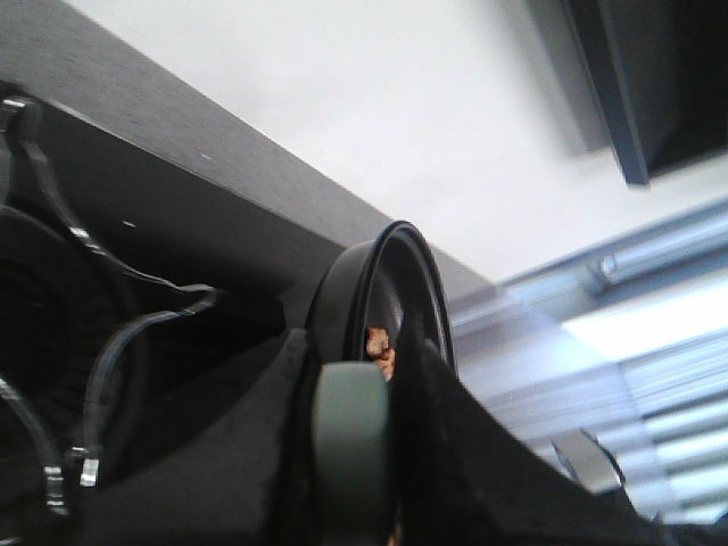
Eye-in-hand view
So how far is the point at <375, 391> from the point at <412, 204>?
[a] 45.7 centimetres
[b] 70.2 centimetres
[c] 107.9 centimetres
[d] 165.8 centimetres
[b] 70.2 centimetres
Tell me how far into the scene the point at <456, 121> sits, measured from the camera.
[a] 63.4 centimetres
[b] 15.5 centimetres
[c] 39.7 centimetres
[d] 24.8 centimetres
[a] 63.4 centimetres
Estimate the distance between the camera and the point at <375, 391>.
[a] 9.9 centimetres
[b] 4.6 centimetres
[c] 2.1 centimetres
[a] 9.9 centimetres
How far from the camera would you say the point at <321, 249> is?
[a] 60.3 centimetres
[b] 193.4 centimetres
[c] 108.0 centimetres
[a] 60.3 centimetres
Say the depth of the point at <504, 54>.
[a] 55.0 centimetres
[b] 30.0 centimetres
[a] 55.0 centimetres
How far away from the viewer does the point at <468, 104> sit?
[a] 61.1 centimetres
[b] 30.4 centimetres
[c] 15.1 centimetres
[a] 61.1 centimetres
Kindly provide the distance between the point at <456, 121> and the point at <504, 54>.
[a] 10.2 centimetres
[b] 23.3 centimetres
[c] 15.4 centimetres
[a] 10.2 centimetres
